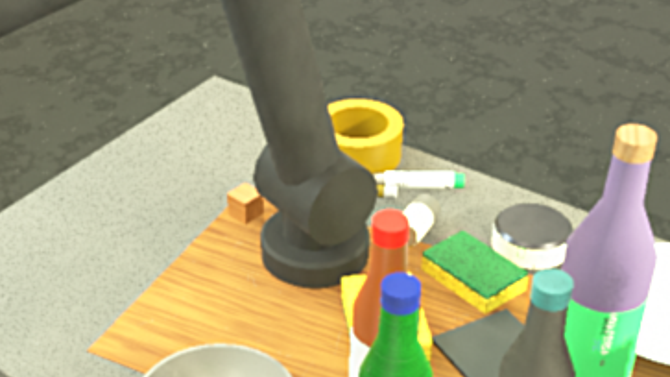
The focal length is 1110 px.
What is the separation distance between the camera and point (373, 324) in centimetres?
93.3

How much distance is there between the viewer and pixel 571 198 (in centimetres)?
255.6

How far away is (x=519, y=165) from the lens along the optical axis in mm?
2666

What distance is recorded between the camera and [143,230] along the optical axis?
127.5cm

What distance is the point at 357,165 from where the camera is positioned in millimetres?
1140

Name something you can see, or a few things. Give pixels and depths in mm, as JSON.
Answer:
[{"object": "bottle", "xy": [610, 287], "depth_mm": 920}]

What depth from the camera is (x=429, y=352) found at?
42.58 inches

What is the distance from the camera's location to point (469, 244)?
47.80 inches

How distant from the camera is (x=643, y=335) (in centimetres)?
112.9
